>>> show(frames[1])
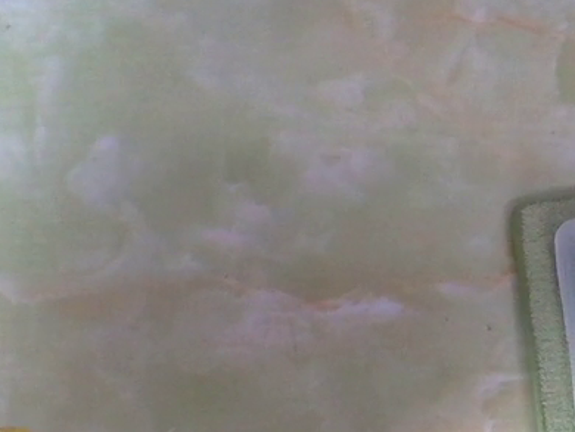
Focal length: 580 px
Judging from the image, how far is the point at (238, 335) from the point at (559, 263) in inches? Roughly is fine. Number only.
3
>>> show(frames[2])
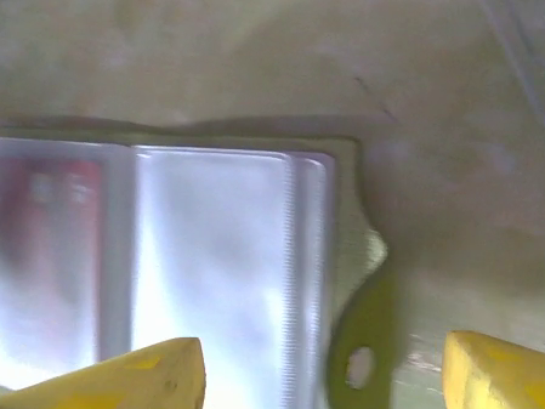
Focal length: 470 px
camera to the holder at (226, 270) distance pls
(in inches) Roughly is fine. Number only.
6
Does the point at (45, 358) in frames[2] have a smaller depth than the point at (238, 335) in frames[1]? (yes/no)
no
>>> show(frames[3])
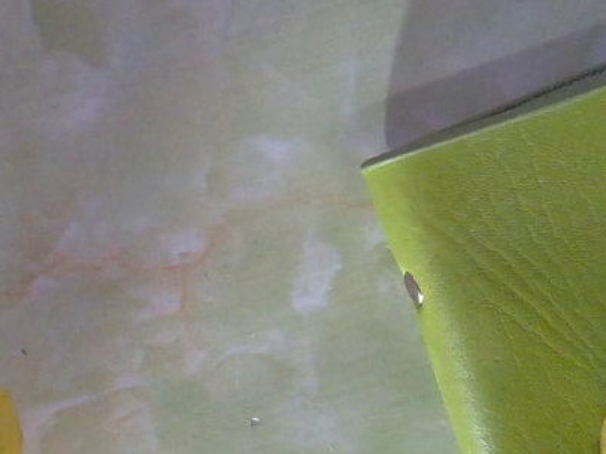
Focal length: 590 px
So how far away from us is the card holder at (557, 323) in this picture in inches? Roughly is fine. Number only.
4
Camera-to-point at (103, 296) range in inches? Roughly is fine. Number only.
4
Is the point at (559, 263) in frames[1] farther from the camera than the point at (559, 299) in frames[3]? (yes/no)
yes
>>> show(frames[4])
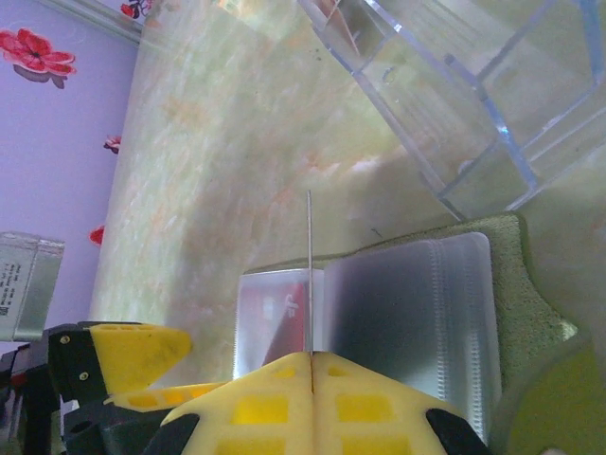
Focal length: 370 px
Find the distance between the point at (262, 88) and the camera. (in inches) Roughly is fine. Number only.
10
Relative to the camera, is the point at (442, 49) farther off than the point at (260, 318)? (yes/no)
no
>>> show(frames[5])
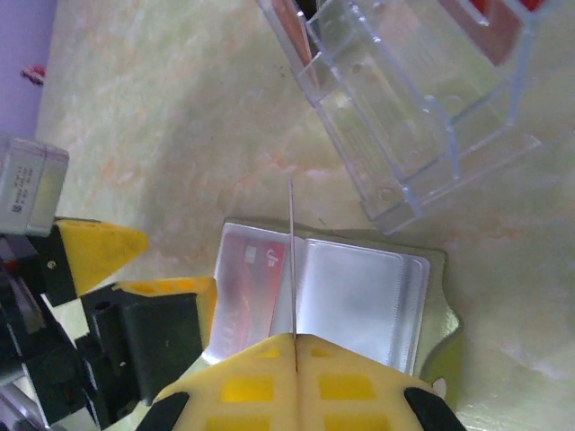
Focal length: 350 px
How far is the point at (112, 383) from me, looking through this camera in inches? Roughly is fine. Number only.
6
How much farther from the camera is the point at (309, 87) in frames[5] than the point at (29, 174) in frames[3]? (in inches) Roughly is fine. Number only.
5
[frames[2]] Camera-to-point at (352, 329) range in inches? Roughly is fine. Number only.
5
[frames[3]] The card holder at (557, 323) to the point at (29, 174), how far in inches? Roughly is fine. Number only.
4
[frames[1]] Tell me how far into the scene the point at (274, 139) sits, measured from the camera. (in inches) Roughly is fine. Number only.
5
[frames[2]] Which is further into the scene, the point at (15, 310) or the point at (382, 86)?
point at (15, 310)
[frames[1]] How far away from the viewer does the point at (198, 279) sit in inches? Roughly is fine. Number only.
5
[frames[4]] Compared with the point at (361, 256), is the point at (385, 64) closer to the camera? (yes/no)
no
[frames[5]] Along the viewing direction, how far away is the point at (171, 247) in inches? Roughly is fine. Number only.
12
